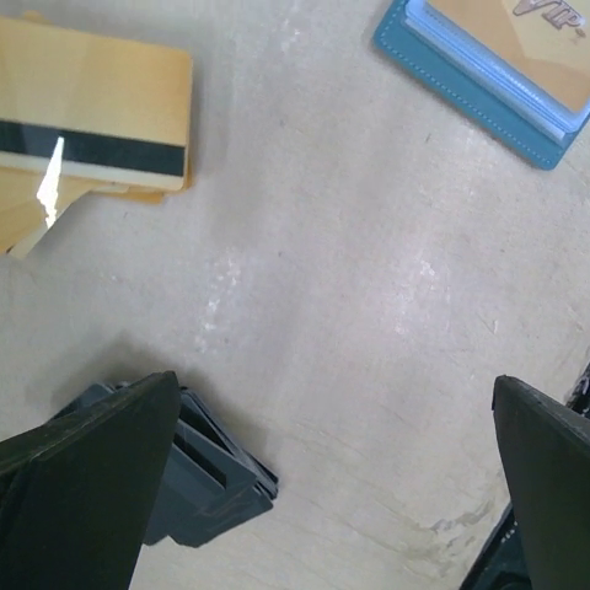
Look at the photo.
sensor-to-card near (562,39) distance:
22.4 cm
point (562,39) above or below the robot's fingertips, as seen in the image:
above
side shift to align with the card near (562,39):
right 9.4 cm
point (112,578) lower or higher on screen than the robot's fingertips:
lower
